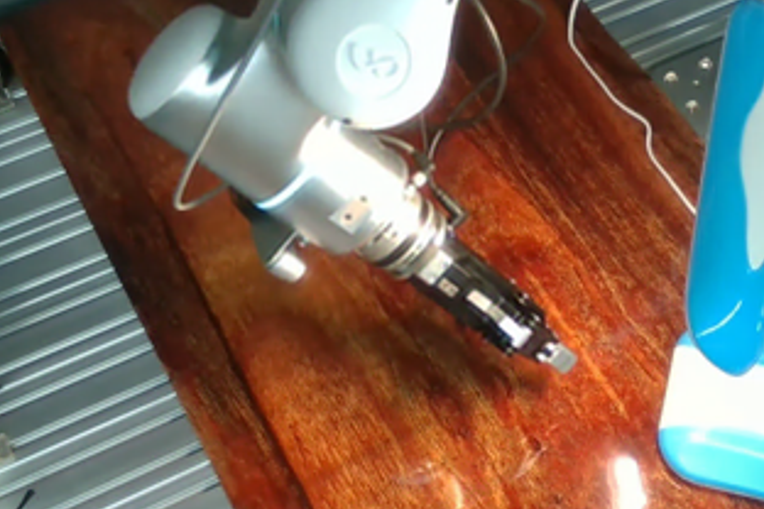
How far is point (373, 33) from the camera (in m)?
0.67
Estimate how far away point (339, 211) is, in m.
0.84
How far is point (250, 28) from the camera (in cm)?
74.0
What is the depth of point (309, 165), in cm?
81.4
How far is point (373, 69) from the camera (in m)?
0.68
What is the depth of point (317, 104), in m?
0.69
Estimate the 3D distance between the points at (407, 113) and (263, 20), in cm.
12.2
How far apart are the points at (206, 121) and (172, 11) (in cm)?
7.5
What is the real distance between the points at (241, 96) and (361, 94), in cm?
12.6
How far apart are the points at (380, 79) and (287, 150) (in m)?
0.15
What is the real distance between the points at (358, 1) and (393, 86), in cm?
5.5
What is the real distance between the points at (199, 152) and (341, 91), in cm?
16.7
